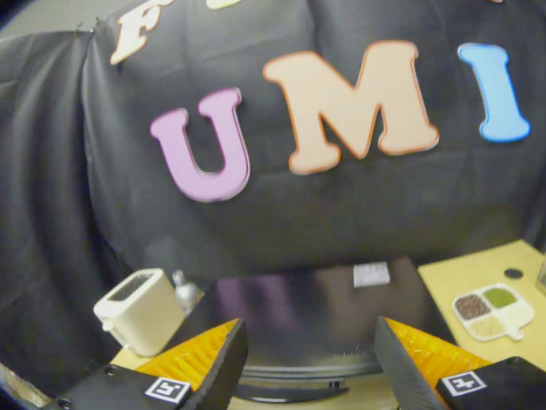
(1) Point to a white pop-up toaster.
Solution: (140, 311)
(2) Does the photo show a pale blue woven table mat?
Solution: No.
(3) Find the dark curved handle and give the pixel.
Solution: (290, 392)
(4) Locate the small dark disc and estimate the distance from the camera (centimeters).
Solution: (513, 273), 41.5 cm
